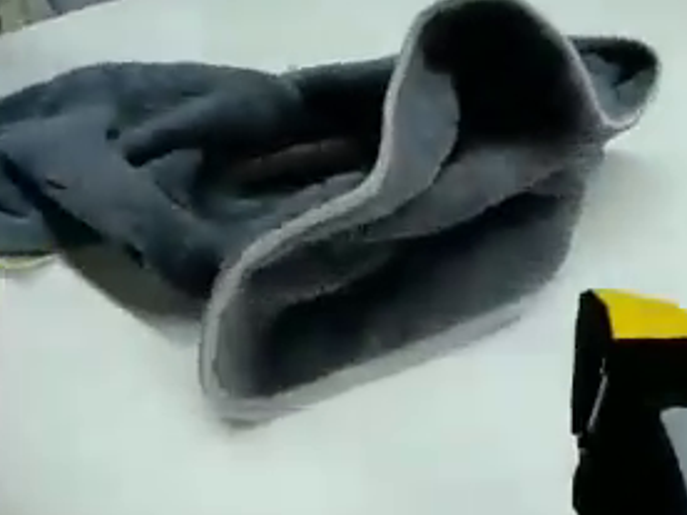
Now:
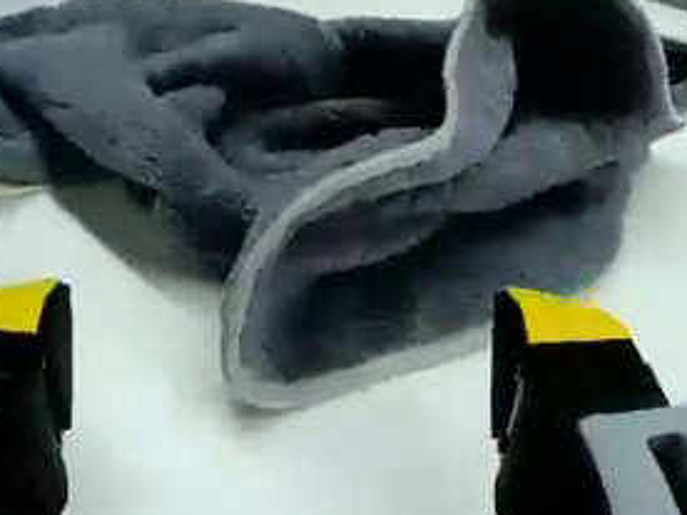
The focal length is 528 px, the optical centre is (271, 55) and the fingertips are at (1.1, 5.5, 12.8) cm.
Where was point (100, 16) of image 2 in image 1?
[88, 89]
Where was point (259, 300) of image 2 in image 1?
[231, 334]
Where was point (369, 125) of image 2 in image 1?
[324, 169]
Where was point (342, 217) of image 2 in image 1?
[295, 259]
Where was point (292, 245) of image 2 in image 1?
[253, 287]
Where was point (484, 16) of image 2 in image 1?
[421, 56]
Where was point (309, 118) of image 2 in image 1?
[278, 165]
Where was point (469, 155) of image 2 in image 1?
[407, 190]
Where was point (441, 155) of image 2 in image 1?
[373, 199]
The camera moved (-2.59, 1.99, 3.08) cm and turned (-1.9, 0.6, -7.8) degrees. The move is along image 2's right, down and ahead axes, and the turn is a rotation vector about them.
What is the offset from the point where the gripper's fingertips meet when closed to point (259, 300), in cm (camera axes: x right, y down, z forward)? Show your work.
In image 1: (231, 334)
Lens distortion: too large to triangulate
Depth by eye ≈ 15.4 cm
Right of the camera ≈ -0.4 cm
Down from the camera ≈ 7.7 cm
From the fingertips = (right, down, depth) − fingertips = (-0.4, 7.7, 15.4) − (1.1, 5.5, 12.8) = (-1.5, 2.2, 2.6) cm
Between the fingers? no
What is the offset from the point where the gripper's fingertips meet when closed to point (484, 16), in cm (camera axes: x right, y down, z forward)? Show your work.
In image 1: (421, 56)
Lens distortion: too large to triangulate
Depth by eye ≈ 23.3 cm
Right of the camera ≈ 10.0 cm
Down from the camera ≈ -1.9 cm
From the fingertips = (right, down, depth) − fingertips = (10.0, -1.9, 23.3) − (1.1, 5.5, 12.8) = (8.9, -7.4, 10.5) cm
Between the fingers? no
